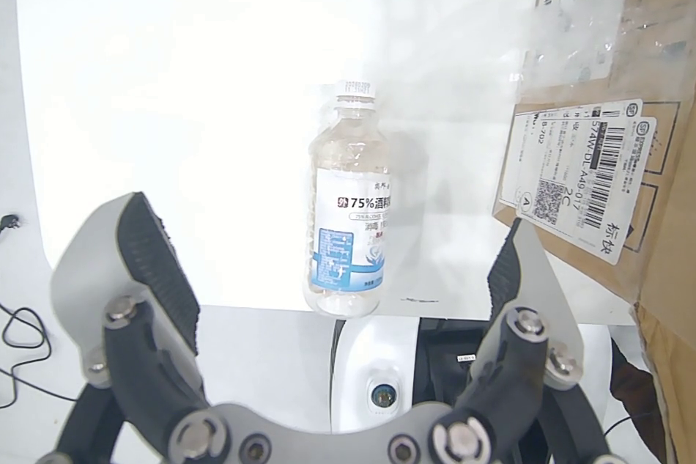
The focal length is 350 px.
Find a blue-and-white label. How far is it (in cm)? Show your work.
Pixel: (354, 202)
Edges: (346, 291), (354, 172)
Span in the image = sqrt((354 - 346)**2 + (291 - 172)**2) = 119 px
Real span ~ 8.8 cm
Distance from the camera = focal length * real span / span in the image = 350 * 8.8 / 119 = 25.9 cm
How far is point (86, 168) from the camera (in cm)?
30.4
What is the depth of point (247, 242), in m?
0.325
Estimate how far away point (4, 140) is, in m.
0.885
